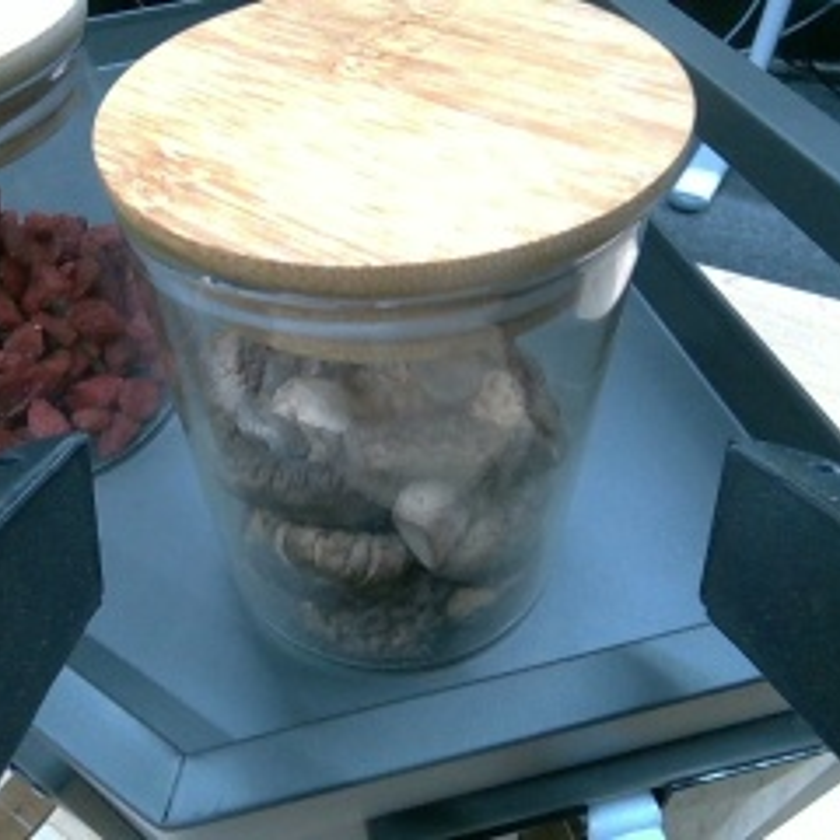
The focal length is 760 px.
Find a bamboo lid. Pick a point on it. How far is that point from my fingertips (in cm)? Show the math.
Where the fingertips would meet: pixel (394, 464), depth: about 11.2 cm
Bamboo lid: pixel (358, 148), depth: about 7.9 cm
Ahead = object depth - fingertip depth = 7.9 - 11.2 = -3.3 cm
Right of the fingertips: about -0.6 cm
Down from the fingertips: about -3.5 cm
Straight-line distance = sqrt(ahead^2 + right^2 + down^2) = sqrt((-3.3)^2 + (-0.6)^2 + (-3.5)^2) = 4.8 cm
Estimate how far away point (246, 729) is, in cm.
12.8
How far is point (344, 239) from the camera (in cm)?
6.9
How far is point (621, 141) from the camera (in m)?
0.077
